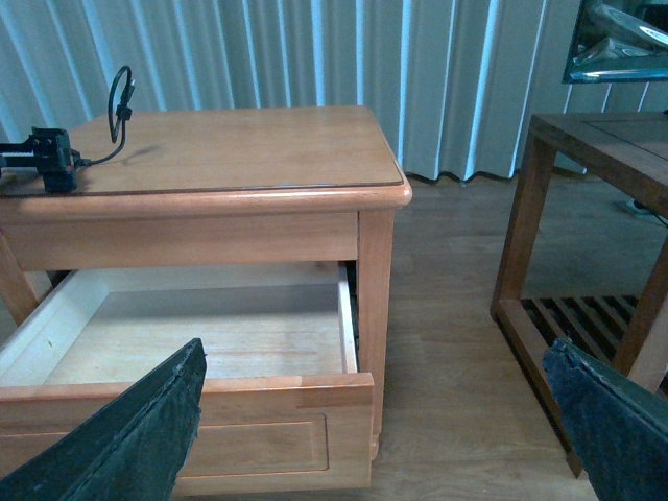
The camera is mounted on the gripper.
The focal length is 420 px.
Between the surface at x=480, y=453 and the surface at x=558, y=330, the lens is nearest to the surface at x=480, y=453.
Between the surface at x=633, y=213 and the surface at x=46, y=419, the nearer to the camera turns out to be the surface at x=46, y=419.
Comparing how far the surface at x=40, y=205 and the surface at x=514, y=79 are from the camera, the farther is the surface at x=514, y=79.
The camera depth at the surface at x=579, y=214 is 139.7 cm.
